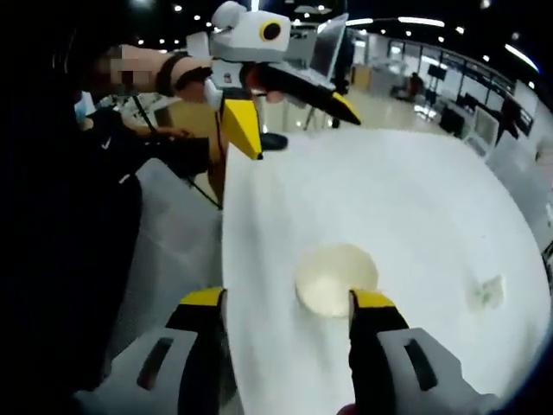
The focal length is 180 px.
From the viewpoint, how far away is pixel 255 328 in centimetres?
20.3

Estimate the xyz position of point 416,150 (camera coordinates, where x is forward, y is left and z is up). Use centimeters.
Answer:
(48.9, -44.5, 20.8)

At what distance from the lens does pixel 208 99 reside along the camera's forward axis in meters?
0.12

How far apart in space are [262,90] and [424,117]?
487.5 cm

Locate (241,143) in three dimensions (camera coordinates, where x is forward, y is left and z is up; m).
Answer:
(0.108, 0.028, 0.043)

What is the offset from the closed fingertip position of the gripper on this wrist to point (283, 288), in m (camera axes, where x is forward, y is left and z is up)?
(0.113, 0.014, -0.053)

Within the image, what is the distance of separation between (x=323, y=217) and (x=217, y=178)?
823 millimetres

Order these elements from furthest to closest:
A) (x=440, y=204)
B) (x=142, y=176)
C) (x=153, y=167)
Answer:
(x=440, y=204)
(x=153, y=167)
(x=142, y=176)

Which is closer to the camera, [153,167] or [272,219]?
[153,167]

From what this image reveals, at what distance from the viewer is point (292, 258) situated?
10.62 inches

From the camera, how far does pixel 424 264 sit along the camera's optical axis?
0.793ft

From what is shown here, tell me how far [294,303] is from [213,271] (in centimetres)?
14.3

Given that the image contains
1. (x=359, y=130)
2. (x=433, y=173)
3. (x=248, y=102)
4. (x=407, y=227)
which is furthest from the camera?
(x=359, y=130)

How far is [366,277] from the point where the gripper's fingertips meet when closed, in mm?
61

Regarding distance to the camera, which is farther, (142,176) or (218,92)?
(142,176)

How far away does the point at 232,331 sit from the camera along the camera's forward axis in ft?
0.65

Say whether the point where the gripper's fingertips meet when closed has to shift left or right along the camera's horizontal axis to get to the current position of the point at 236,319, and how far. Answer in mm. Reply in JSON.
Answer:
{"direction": "left", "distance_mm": 78}

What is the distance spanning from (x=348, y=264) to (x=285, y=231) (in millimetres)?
161

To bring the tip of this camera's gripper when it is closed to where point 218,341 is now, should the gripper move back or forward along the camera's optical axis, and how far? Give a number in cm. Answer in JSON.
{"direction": "back", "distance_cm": 6.1}

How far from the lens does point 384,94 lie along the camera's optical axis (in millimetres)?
3487

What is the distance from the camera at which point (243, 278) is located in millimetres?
250

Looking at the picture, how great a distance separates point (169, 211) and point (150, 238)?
0.189ft

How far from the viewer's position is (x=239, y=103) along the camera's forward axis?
0.350ft

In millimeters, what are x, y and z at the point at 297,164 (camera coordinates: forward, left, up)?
(424, -27, 108)

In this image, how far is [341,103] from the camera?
180mm

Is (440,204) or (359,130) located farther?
(359,130)

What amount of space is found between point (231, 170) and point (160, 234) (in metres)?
0.25
